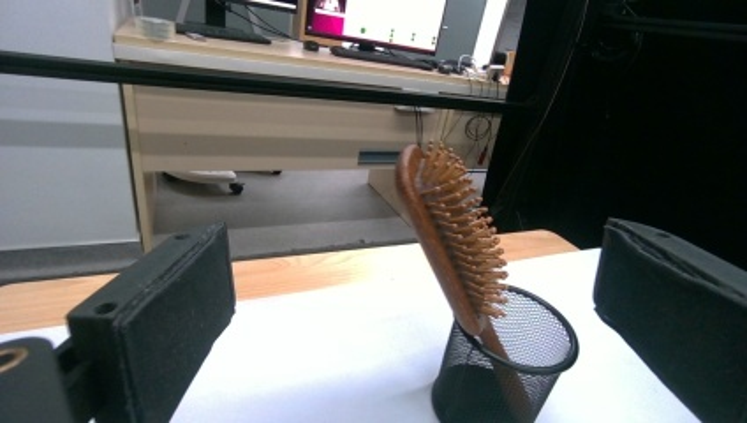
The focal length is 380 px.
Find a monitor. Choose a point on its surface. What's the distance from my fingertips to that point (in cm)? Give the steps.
Where the fingertips would meet: at (406, 236), depth ~ 11.4 cm
Monitor: at (388, 23), depth ~ 166.3 cm
Forward = object depth - fingertip depth = 166.3 - 11.4 = 154.9 cm
Right of the fingertips ~ 5.3 cm
Down from the fingertips ~ -82.7 cm
Total distance = sqrt(forward**2 + right**2 + down**2) = sqrt(154.9**2 + 5.3**2 + (-82.7)**2) = 175.7 cm
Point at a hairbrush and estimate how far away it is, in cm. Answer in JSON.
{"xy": [451, 224], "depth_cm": 22.1}
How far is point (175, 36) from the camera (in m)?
1.194
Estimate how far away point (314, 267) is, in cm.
48.3
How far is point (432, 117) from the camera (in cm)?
159.7
